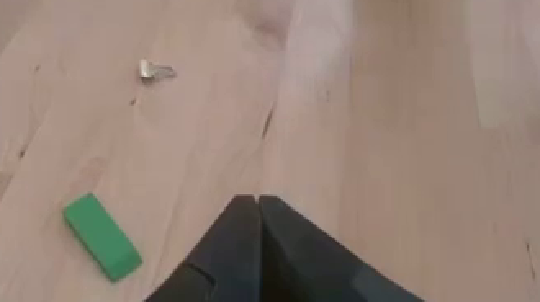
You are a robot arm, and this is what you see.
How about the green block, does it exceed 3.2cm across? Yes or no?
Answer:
no
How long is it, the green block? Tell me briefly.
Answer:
The length of the green block is about 5.1cm.
